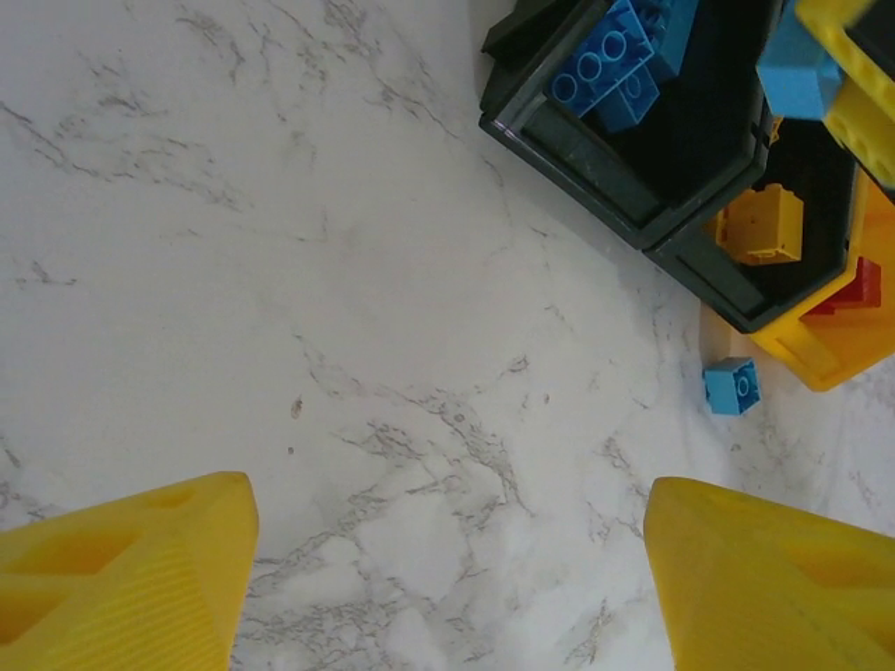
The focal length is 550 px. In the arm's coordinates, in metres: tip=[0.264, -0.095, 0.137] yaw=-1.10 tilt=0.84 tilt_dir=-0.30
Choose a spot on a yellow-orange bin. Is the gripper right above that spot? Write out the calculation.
Yellow-orange bin: at (839, 368)
Where the gripper would land: (237, 426)
Offset right in the image: about 0.421 m
Offset up in the image: about 0.020 m
Image right, in the arm's axes = (cos(yaw), sin(yaw)) = (cos(-1.10), sin(-1.10)) = (0.454, -0.891)
Image up, in the arm's axes = (-sin(yaw), cos(yaw)) = (0.891, 0.454)
Move = offset right * image right + offset up * image up = 0.421 * (0.454, -0.891) + 0.020 * (0.891, 0.454) = (0.209, -0.366) m
Target = tip + move = (0.264, -0.095) + (0.209, -0.366) = (0.473, -0.461) m
Length of the move = sqrt(0.209^2 + (-0.366)^2) = 0.421 m
Lined up (within 0.02 m)? 0.421 >= 0.02, so no
